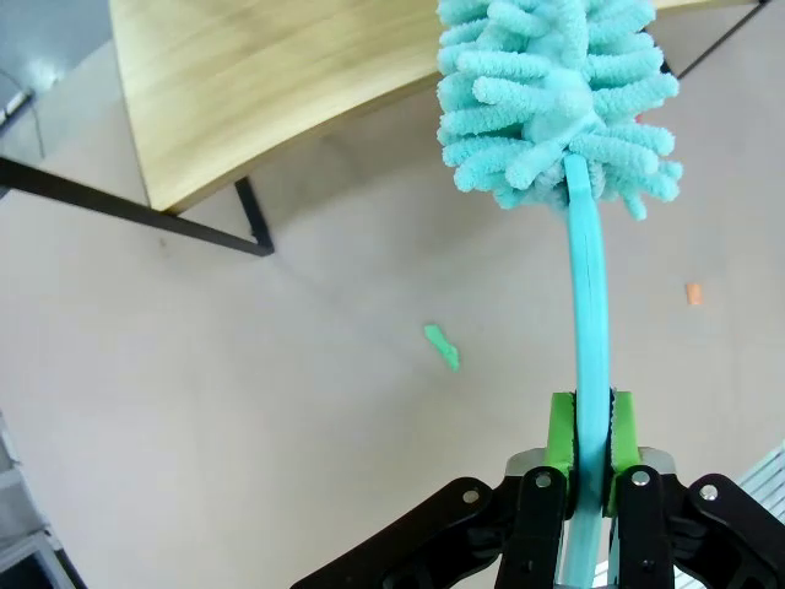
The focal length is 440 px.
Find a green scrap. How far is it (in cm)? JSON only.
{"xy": [437, 338], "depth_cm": 35.3}
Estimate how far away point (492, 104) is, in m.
0.136
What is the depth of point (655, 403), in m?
0.370
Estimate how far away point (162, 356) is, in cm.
32.9
